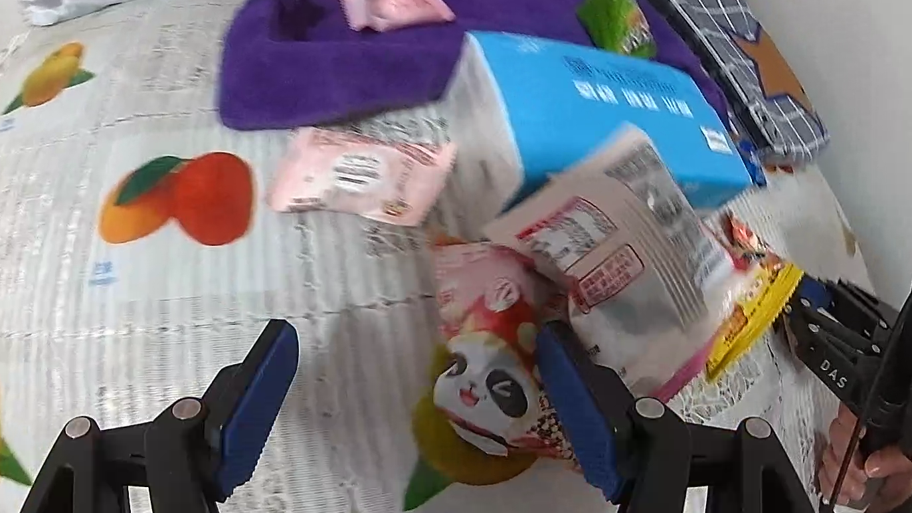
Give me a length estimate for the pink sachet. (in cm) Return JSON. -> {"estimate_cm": 7.7}
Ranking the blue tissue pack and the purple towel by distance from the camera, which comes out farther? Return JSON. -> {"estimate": "purple towel"}
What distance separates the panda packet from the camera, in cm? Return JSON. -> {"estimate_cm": 11.1}
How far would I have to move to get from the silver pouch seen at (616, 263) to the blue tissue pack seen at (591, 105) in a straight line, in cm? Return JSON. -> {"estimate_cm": 8.6}
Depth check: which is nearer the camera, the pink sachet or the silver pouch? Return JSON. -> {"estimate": "silver pouch"}
